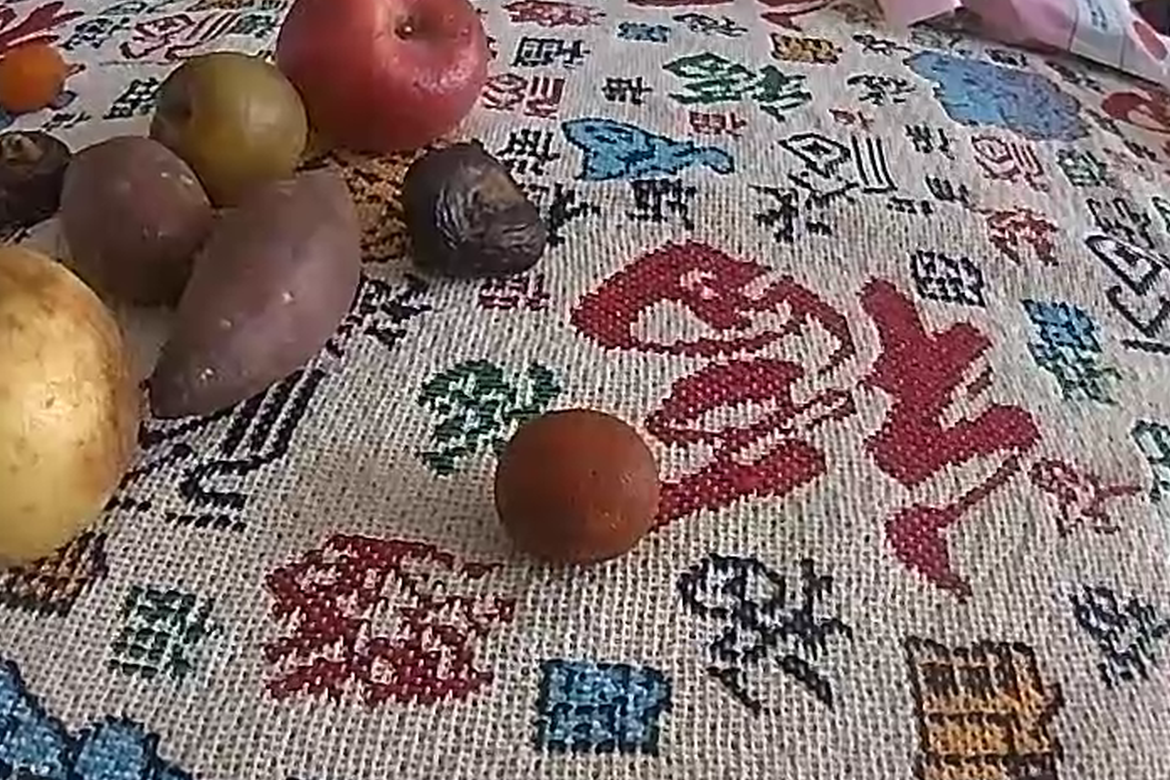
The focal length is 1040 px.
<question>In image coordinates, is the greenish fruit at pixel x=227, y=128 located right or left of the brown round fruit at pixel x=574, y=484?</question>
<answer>left</answer>
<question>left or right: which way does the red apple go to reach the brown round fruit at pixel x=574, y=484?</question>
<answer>right</answer>
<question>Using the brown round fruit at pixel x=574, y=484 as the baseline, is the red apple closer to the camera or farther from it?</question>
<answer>farther</answer>
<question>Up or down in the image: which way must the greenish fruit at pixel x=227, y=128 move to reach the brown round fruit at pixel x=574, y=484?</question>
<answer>down</answer>
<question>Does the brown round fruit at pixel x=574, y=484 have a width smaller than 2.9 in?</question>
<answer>yep</answer>
